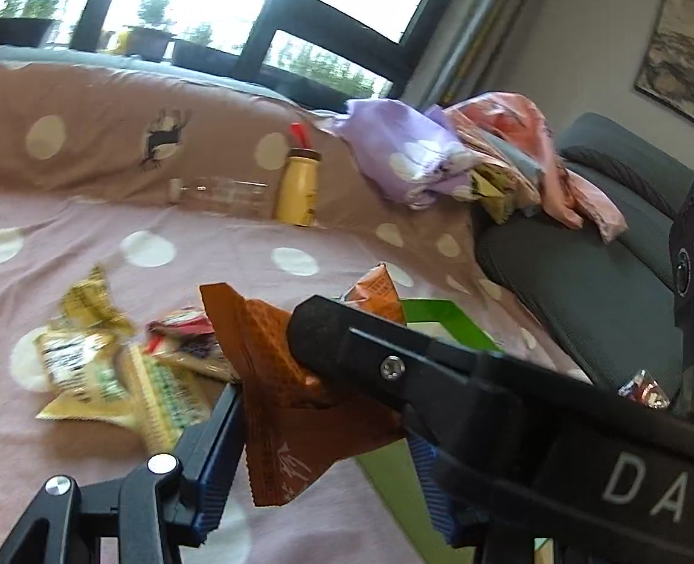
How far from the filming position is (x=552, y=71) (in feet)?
3.851

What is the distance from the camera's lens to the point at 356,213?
2.455 ft

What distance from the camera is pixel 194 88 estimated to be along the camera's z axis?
535mm

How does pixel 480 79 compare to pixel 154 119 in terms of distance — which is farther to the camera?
pixel 480 79

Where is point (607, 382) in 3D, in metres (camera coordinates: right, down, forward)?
(0.591, 0.216, 0.661)

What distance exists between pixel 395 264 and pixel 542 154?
0.547 meters

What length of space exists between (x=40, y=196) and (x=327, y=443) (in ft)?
1.737

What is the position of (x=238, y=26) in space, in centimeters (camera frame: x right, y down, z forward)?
(-36.8, -90.6, 104.0)

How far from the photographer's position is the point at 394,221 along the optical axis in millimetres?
811

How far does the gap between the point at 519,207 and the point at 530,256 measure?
0.150 meters

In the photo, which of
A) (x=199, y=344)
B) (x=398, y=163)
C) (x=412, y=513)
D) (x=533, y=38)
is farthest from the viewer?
(x=533, y=38)

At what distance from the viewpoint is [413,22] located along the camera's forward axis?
1.271 m

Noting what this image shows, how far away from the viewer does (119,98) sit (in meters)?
0.451

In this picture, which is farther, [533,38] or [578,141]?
[533,38]

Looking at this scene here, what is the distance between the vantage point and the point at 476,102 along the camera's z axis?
0.882 meters

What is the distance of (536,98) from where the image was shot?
1.244 meters

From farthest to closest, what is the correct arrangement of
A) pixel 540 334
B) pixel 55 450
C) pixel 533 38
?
pixel 533 38 > pixel 540 334 > pixel 55 450

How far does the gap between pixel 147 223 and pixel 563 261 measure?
2.958 feet

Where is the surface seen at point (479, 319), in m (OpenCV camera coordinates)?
(0.249, 0.069, 0.664)

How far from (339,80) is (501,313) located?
3.768 feet

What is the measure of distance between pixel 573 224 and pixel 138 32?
1439 millimetres

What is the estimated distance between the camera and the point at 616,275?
0.750 metres

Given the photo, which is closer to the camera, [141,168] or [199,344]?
[199,344]
